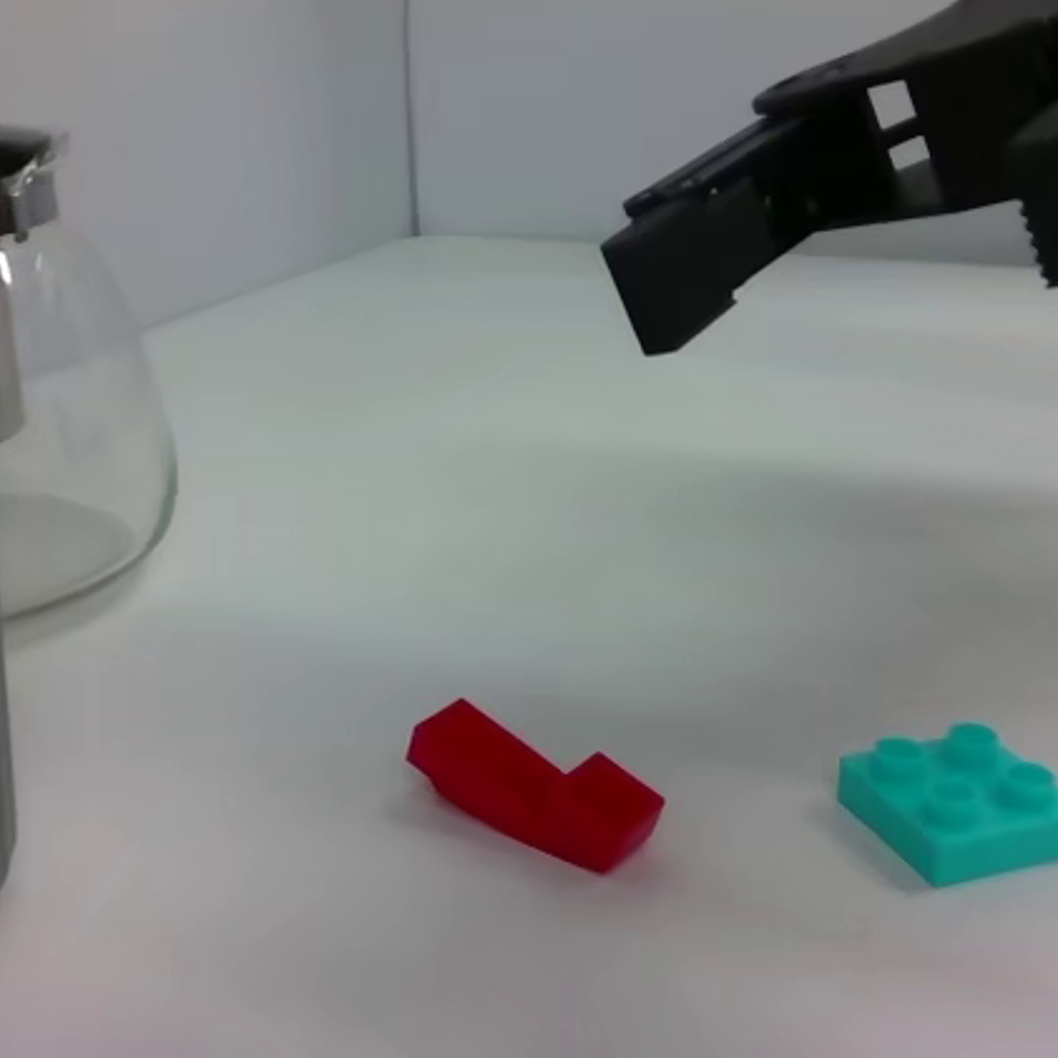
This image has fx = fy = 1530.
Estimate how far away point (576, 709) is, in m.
0.34
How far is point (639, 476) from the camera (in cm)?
48.2
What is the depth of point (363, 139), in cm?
83.6
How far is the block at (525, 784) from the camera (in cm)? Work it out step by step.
True size ≈ 5.0 cm
Edge pixels: (412, 739), (650, 834)
Size in pixels = √((650 − 412)² + (834 − 739)²) = 256 px
Depth = focal length × true size ÷ size in pixels = 1530 × 5.0 ÷ 256 = 29.9 cm
